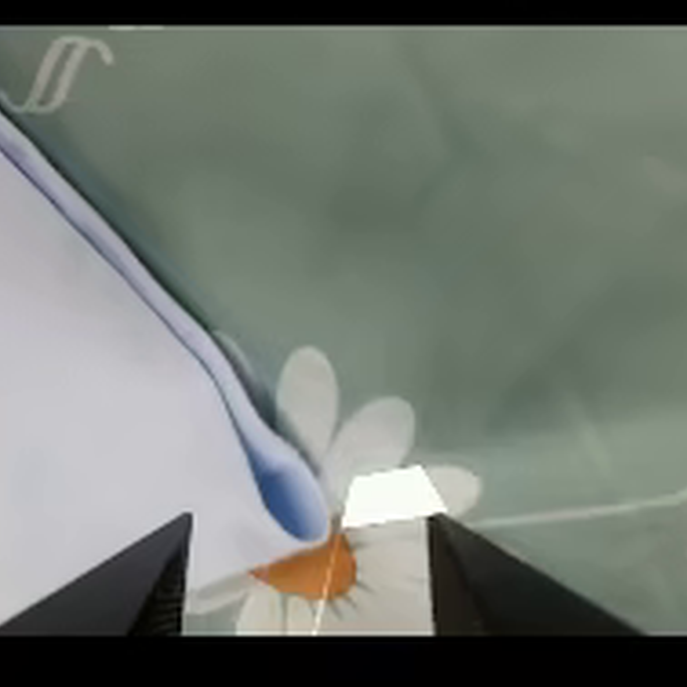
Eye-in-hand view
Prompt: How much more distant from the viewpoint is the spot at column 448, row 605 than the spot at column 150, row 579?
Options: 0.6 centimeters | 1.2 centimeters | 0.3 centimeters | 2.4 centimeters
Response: 2.4 centimeters

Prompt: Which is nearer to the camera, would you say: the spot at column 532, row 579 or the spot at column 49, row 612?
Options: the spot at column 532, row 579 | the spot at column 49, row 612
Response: the spot at column 49, row 612

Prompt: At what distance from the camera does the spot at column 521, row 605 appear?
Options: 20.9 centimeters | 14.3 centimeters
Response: 14.3 centimeters

